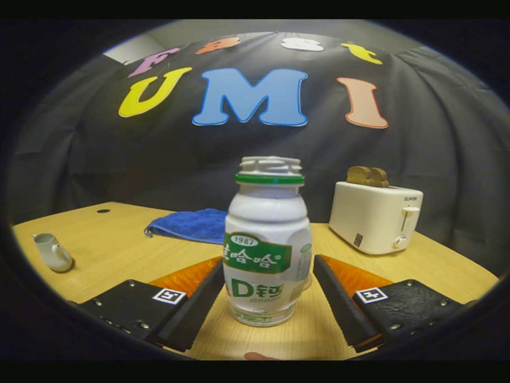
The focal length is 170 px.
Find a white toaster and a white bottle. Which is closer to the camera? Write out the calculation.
White toaster: at (374, 211), depth ~ 27.0 cm
White bottle: at (268, 258), depth ~ 9.0 cm
Comparison: 9.0 < 27.0
Closer to the camera: white bottle
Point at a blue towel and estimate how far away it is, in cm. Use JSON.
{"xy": [199, 225], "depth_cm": 35.1}
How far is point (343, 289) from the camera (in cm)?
8.4
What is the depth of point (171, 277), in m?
0.096
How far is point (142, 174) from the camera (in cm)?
48.7
